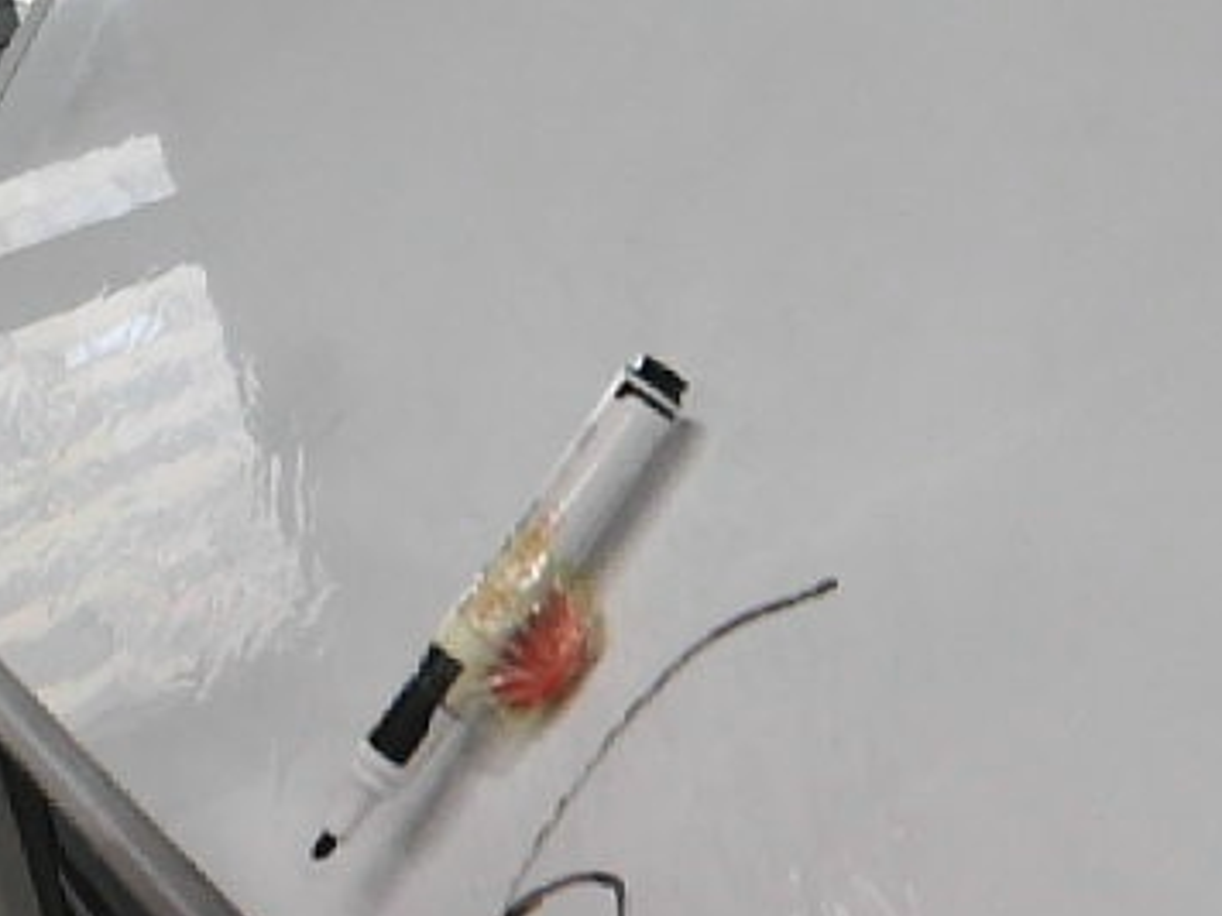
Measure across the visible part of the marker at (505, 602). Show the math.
Physical size ≈ 13.8 cm
Opposite edges: (326, 855), (670, 372)
Size in the image = sqrt((670 - 326)^2 + (855 - 372)^2) = 593 px
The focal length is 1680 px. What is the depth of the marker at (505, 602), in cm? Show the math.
Distance = focal length * physical size / size in the image = 1680 * 13.8 / 593 = 39.1 cm
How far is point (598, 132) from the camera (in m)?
0.452
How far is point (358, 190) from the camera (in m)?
0.535
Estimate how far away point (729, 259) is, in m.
0.397
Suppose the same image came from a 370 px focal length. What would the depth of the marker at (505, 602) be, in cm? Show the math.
Distance = focal length * physical size / size in the image = 370 * 13.8 / 593 = 8.6 cm
